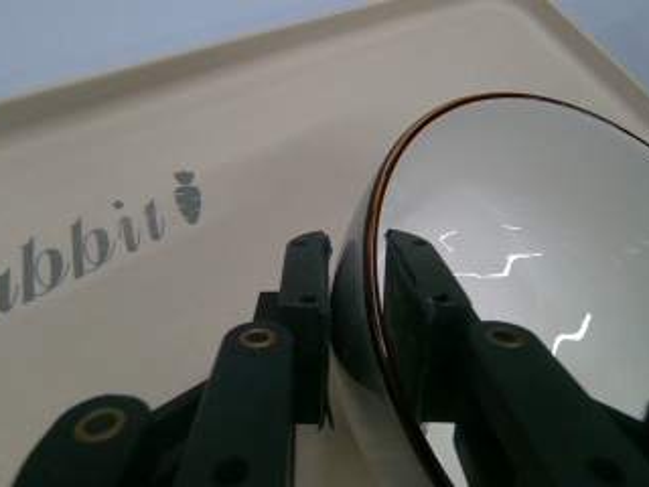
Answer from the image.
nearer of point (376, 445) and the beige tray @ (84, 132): point (376, 445)
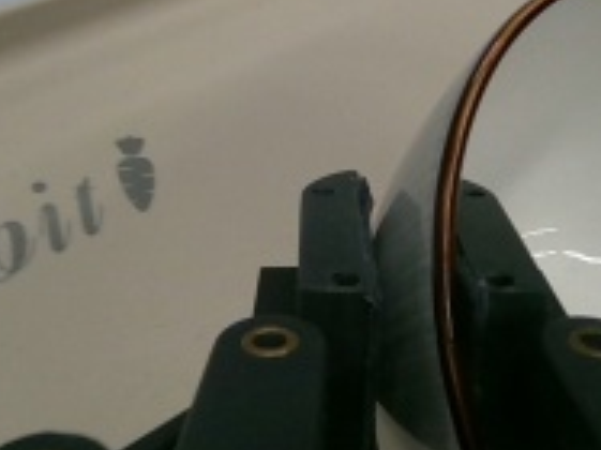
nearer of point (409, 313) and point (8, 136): point (409, 313)
